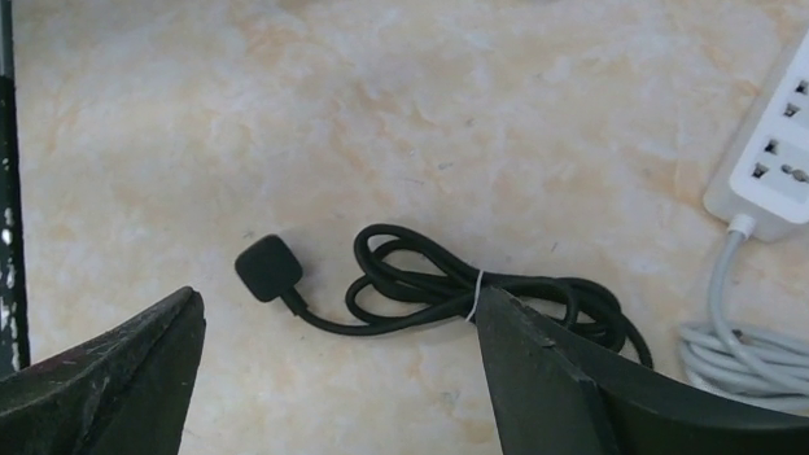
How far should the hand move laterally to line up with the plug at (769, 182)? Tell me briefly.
About 24.9 centimeters right.
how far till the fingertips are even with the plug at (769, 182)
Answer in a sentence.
It's 15.2 centimeters.
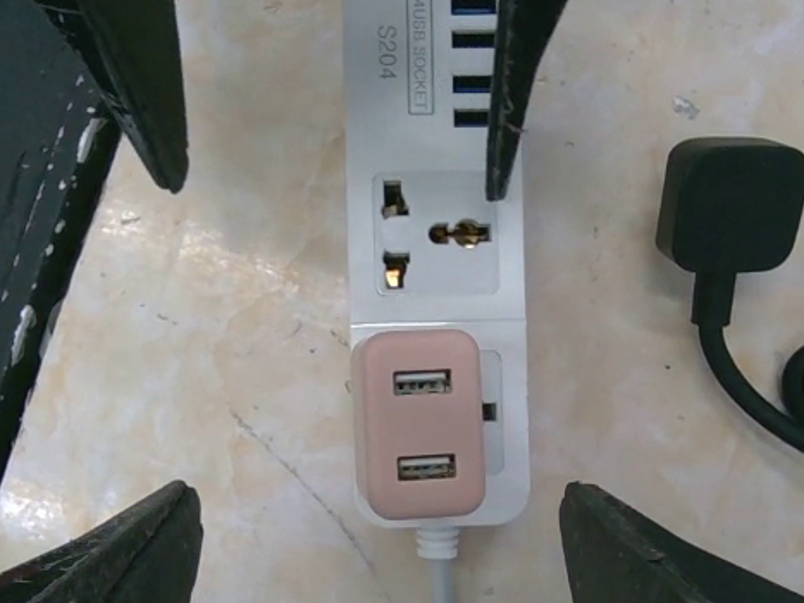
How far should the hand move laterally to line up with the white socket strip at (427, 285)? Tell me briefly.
About 1.0 centimeters right.
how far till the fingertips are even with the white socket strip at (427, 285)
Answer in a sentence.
It's 7.6 centimeters.
